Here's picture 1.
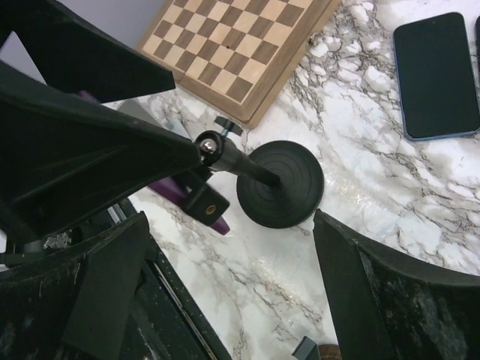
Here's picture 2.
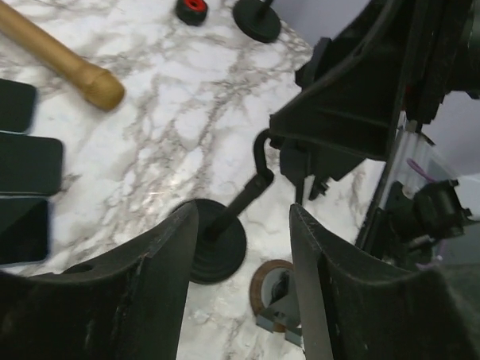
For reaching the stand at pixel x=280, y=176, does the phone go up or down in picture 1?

down

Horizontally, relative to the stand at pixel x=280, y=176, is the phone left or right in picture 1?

right

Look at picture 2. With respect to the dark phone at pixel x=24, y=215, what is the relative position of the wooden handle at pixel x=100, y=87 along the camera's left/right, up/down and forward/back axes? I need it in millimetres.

50 mm right / 149 mm up / 60 mm forward

